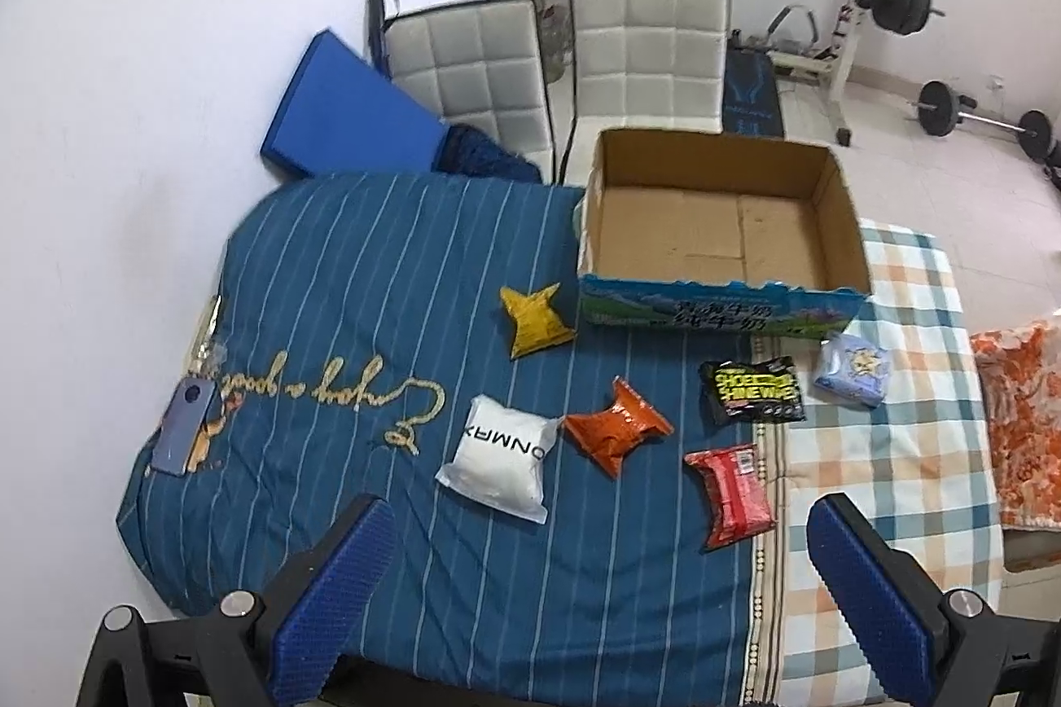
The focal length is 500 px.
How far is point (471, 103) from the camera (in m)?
1.008
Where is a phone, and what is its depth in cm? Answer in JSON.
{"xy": [184, 429], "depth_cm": 47.4}
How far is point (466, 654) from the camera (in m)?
0.399
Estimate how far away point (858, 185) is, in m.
1.568
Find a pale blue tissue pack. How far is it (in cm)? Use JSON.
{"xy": [854, 371], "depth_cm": 49.9}
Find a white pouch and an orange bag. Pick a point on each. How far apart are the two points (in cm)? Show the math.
White pouch: at (497, 458), depth: about 44.6 cm
Orange bag: at (615, 425), depth: about 47.1 cm
Gap across the image: about 11.2 cm
Depth gap = 47.1 - 44.6 = 2.5 cm
Distance = sqrt(gap across the image^2 + depth gap^2) = sqrt(11.2^2 + 2.5^2) = 11.5 cm
